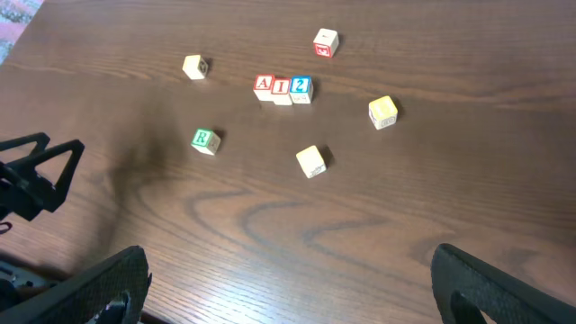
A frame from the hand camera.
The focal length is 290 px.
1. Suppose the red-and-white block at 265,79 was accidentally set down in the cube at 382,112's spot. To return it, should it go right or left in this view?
left
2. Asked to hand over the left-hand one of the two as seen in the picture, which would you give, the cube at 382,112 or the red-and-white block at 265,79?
the red-and-white block
